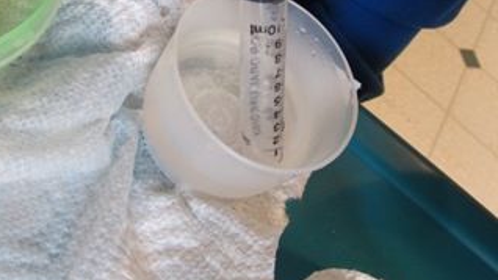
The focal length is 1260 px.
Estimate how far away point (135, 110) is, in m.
0.463
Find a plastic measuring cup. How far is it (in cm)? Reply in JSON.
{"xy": [215, 104], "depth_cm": 47.0}
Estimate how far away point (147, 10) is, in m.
0.471
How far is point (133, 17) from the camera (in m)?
0.465
